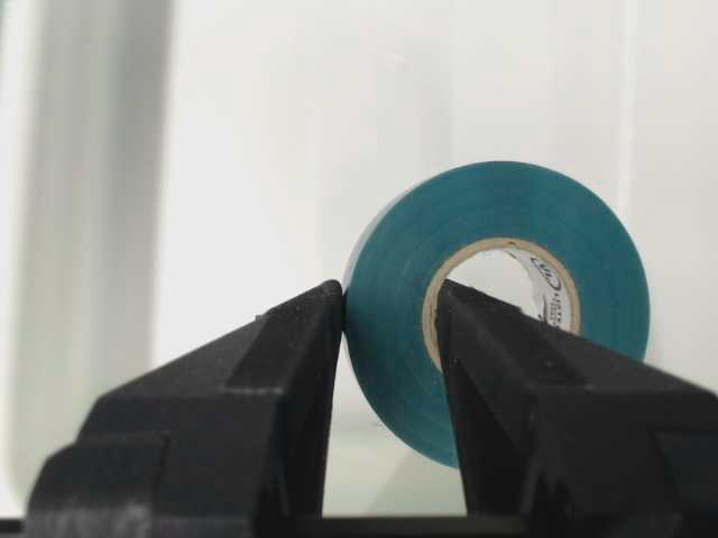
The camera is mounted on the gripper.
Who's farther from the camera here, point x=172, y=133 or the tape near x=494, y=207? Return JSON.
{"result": "point x=172, y=133"}
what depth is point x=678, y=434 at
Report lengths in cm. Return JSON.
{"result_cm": 7.8}
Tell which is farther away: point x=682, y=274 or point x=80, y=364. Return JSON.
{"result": "point x=682, y=274"}
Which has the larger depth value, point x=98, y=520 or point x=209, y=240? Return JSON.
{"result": "point x=209, y=240"}
